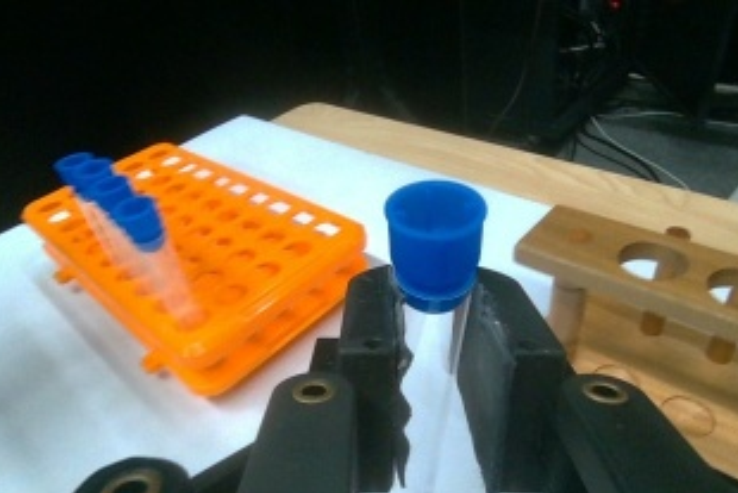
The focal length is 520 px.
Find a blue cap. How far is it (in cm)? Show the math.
Pixel: (436, 208)
Edges: (436, 182), (436, 310)
Apparent size = 310 - 182 = 128 px
True size ≈ 1.9 cm
Depth = focal length * true size / apparent size = 520 * 1.9 / 128 = 7.7 cm
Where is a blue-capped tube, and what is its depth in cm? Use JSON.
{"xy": [139, 220], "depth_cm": 20.0}
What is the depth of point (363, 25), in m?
1.44
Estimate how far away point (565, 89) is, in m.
1.62
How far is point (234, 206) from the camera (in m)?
0.33
